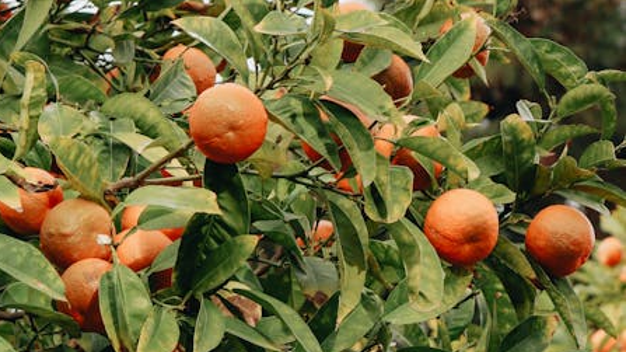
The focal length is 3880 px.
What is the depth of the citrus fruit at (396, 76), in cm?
346.1
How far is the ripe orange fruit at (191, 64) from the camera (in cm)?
355.4
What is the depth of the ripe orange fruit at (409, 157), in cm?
343.7
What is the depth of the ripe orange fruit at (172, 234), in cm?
335.0
